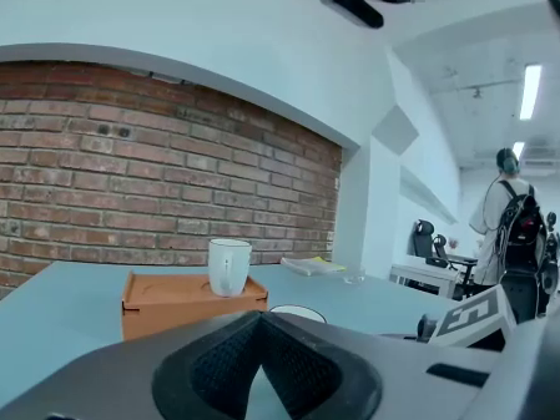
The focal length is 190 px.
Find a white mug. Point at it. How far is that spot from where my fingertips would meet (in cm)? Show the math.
Where the fingertips would meet: pixel (267, 309), depth ≈ 11.0 cm
White mug: pixel (228, 268), depth ≈ 28.8 cm
Ahead = object depth − fingertip depth = 28.8 − 11.0 = 17.8 cm
Right of the fingertips ≈ -4.8 cm
Down from the fingertips ≈ 1.7 cm
Straight-line distance = √(ahead² + right² + down²) = √(17.8² + (-4.8)² + 1.7²) = 18.5 cm
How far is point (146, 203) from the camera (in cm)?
57.5
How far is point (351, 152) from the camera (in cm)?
95.6
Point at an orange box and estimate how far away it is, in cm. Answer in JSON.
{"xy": [180, 308], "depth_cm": 25.6}
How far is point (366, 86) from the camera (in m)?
0.841
